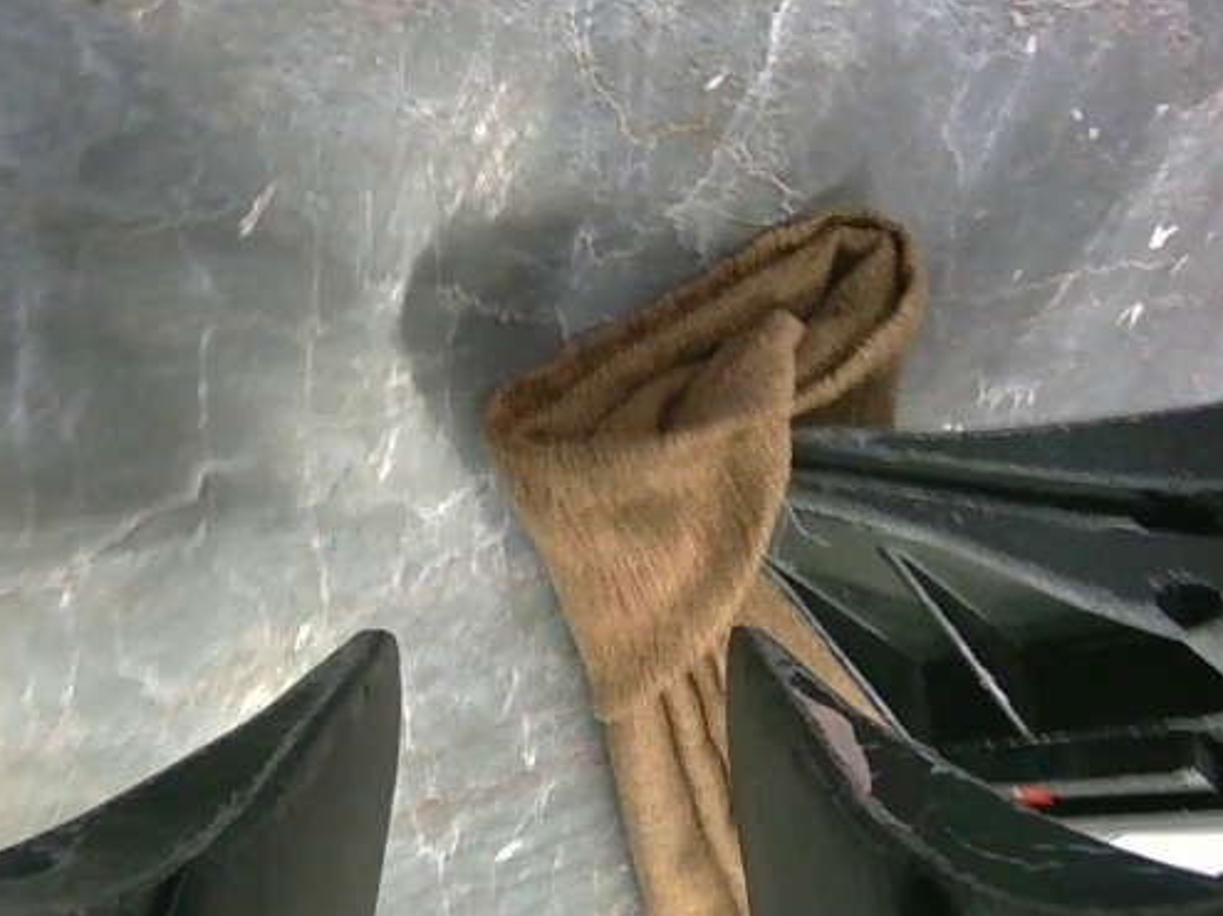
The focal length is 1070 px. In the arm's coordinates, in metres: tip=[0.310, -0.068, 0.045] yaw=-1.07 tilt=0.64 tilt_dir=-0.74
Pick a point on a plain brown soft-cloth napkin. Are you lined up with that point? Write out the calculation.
Plain brown soft-cloth napkin: pixel (637, 432)
Where the gripper would land if lowered straight down: (428, 509)
Offset right in the image ≈ 0.026 m
Offset up in the image ≈ 0.016 m
Image right, in the arm's axes = (cos(yaw), sin(yaw)) = (cos(-1.07), sin(-1.07)) = (0.480, -0.877)
Image up, in the arm's axes = (-sin(yaw), cos(yaw)) = (0.877, 0.480)
Move = offset right * image right + offset up * image up = 0.026 * (0.480, -0.877) + 0.016 * (0.877, 0.480) = (0.027, -0.015) m
Target = tip + move = (0.310, -0.068) + (0.027, -0.015) = (0.337, -0.083) m
Length of the move = sqrt(0.027^2 + (-0.015)^2) = 0.031 m
Lined up (within 0.02 m)? 0.031 >= 0.02, so no
